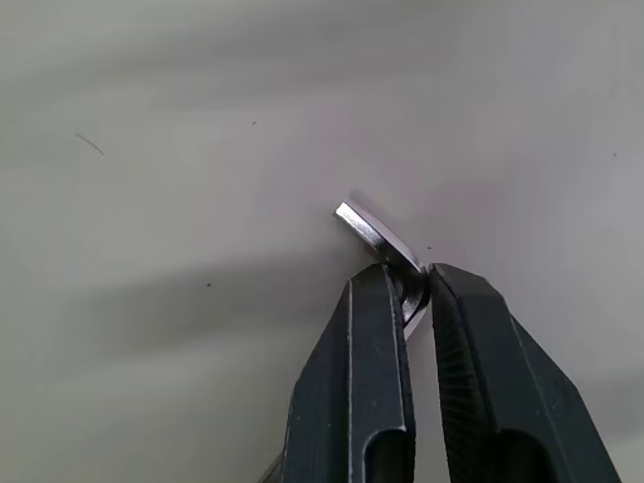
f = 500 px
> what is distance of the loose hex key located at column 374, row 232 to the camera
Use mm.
About 106 mm.
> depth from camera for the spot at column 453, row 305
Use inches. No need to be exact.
About 3 in.
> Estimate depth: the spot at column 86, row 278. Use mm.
About 101 mm.
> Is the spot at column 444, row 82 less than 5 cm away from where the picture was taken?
No.
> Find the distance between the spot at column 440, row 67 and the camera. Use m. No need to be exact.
About 0.11 m.
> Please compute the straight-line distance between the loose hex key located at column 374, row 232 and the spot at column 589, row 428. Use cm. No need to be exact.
About 6 cm.
